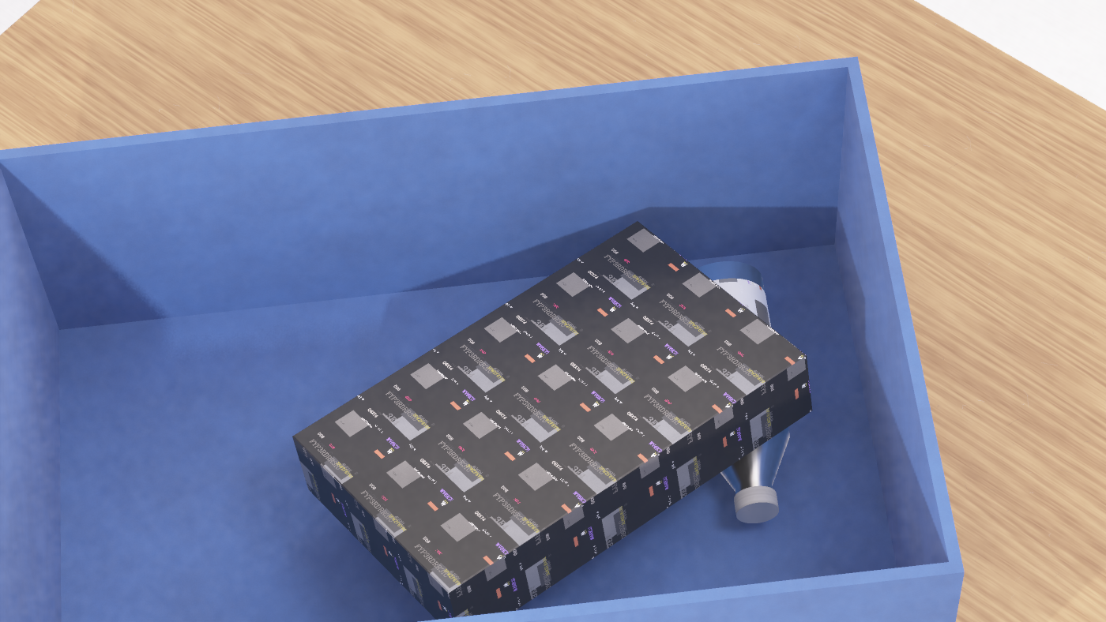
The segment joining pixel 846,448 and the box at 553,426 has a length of 24 cm.
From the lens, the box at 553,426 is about 186 cm away.
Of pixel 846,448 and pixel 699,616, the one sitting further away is pixel 846,448.
